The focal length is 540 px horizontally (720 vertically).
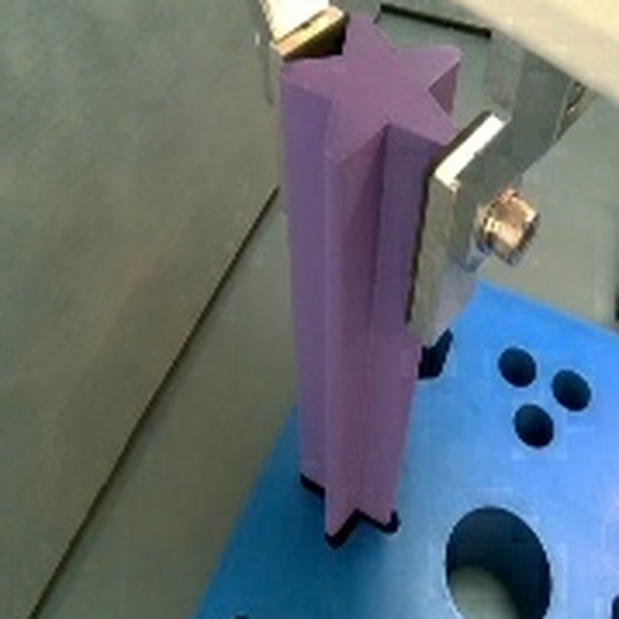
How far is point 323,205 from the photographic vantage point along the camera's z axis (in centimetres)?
13.8

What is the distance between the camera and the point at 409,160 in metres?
0.120

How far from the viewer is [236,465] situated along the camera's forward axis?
0.312m

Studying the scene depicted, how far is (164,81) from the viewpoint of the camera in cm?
36.4

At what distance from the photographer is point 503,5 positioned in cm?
7.5

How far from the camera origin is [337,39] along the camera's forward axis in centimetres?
13.9

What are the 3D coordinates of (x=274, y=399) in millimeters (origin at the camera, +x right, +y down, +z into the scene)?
(-21, 42, 333)

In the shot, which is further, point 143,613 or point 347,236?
point 143,613

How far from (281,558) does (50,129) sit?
0.218 metres

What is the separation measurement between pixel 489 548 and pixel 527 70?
19.8 cm

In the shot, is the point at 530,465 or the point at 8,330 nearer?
the point at 530,465

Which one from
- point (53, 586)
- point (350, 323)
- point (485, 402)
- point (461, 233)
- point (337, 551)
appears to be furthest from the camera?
point (53, 586)

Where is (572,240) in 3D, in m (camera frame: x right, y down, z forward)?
(0.191, -0.038, 0.386)

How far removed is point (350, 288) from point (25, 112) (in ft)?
0.799

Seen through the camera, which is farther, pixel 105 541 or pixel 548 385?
pixel 105 541

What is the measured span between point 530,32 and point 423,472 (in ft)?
0.629

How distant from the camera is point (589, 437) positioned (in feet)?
0.809

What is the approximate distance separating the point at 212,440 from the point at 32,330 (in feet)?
0.347

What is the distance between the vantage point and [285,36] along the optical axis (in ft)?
0.437

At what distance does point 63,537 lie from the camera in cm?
28.5

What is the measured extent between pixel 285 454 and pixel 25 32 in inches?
8.81

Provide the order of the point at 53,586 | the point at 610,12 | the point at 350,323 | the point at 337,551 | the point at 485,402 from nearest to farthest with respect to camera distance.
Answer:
the point at 610,12, the point at 350,323, the point at 337,551, the point at 485,402, the point at 53,586

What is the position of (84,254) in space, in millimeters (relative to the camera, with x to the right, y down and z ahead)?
(-126, -23, 313)
